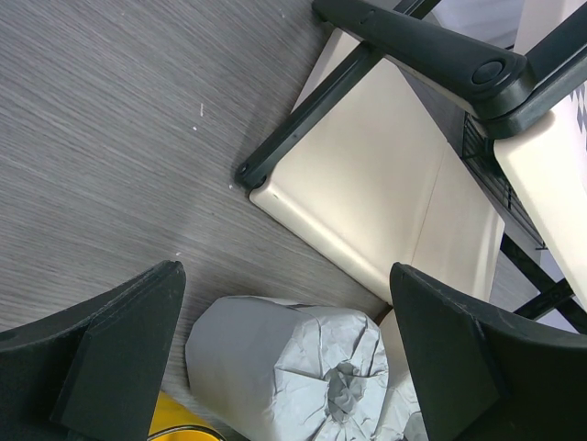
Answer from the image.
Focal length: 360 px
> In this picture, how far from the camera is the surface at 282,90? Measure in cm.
Approximately 35.0 cm.
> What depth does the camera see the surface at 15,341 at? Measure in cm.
Approximately 6.6 cm.
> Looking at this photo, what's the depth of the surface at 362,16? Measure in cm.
Approximately 26.3 cm.
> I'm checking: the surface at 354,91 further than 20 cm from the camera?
Yep.
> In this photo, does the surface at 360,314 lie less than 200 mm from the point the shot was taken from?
Nope.
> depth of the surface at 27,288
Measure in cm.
Approximately 21.5 cm.
